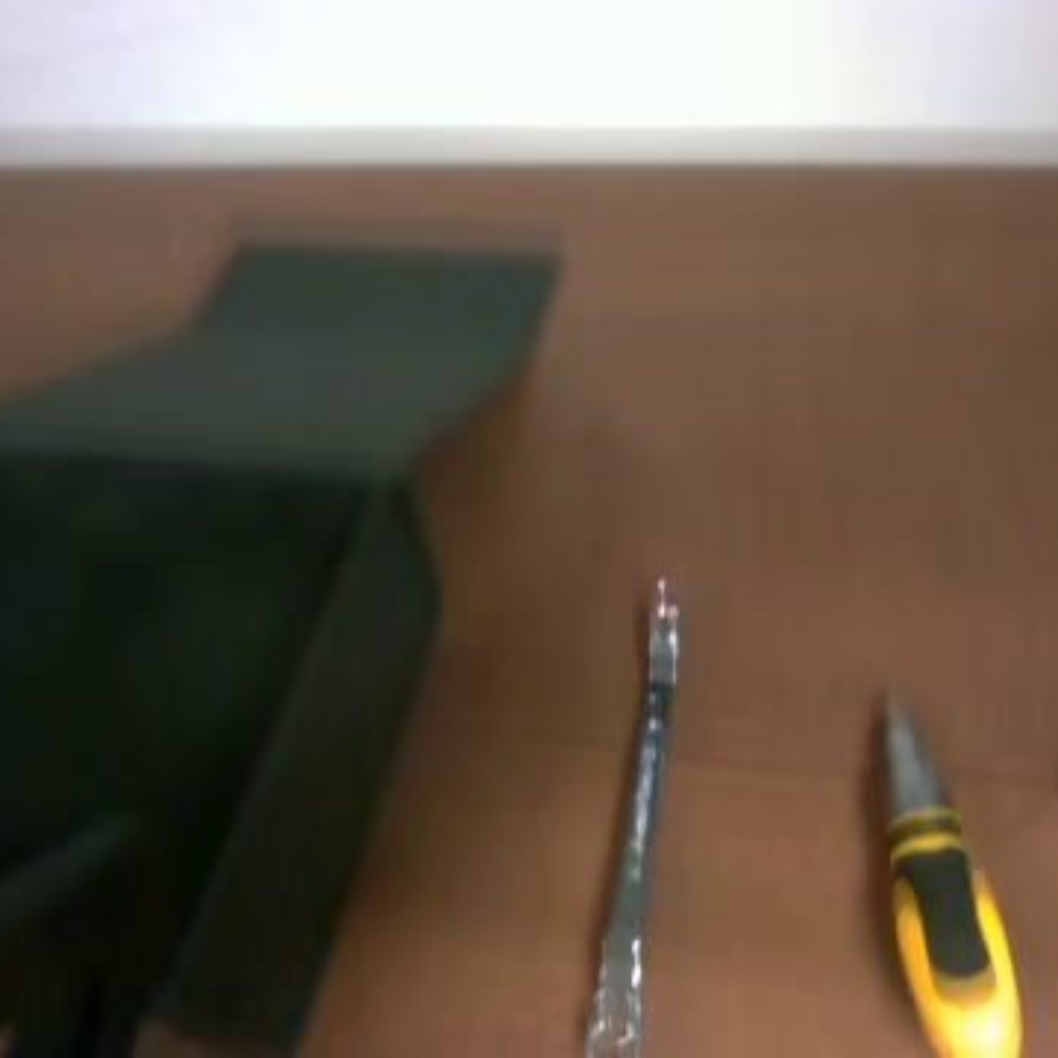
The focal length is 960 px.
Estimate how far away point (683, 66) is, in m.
0.57
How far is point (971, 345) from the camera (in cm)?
47.0
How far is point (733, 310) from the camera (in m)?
0.50
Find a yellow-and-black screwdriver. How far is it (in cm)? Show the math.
Position in the image: (947, 927)
Endpoints: (894, 894), (979, 872)
Apparent size = sqrt((979 - 894)^2 + (894 - 872)^2) = 88 px
True size ≈ 2.7 cm
Depth = focal length * true size / apparent size = 960 * 2.7 / 88 = 29.5 cm
